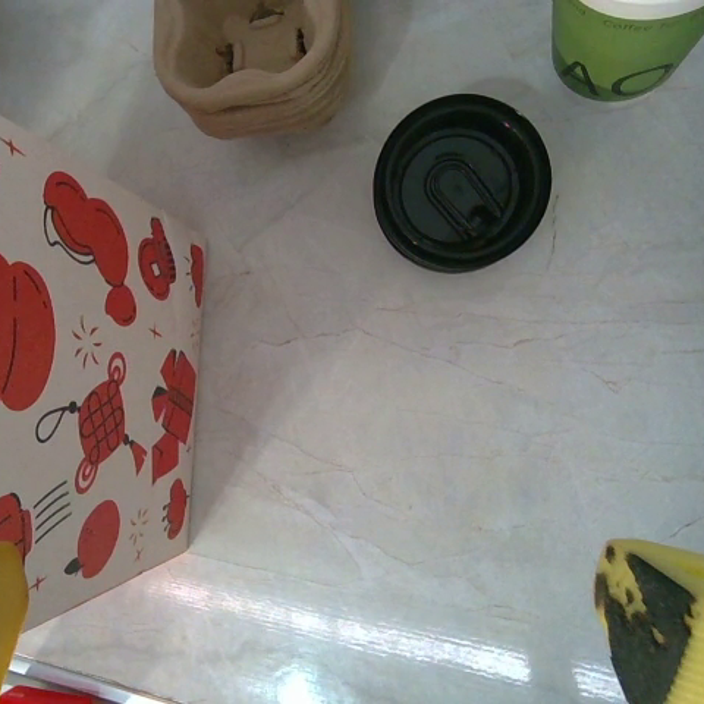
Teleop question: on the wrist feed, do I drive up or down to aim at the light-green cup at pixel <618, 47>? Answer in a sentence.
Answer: Per the wrist feed, pointing the jaws at the light-green cup at pixel <618, 47> needs a move up.
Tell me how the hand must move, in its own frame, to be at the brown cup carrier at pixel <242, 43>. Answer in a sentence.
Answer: In the tool frame, the brown cup carrier at pixel <242, 43> is offset from the fingertips by 1.5 inches to the left, 3.5 inches up and 13.0 inches forward.
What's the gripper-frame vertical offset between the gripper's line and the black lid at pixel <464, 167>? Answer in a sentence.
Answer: The gripper-frame vertical offset from the gripper line to the black lid at pixel <464, 167> comes out to 1.0 inches up.
